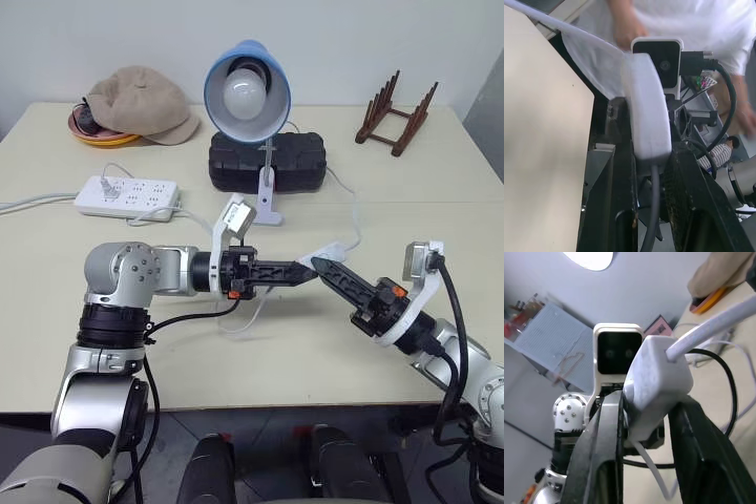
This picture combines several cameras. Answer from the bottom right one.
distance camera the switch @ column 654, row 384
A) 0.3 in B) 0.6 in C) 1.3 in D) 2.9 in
D) 2.9 in
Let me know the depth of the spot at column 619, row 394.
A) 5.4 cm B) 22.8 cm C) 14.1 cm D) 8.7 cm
D) 8.7 cm
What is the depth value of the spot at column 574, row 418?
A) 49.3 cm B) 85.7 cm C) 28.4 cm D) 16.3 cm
C) 28.4 cm
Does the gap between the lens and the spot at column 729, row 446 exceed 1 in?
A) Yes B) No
A) Yes
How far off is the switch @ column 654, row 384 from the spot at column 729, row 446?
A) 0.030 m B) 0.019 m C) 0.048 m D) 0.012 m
A) 0.030 m
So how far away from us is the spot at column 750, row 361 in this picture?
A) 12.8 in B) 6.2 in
A) 12.8 in
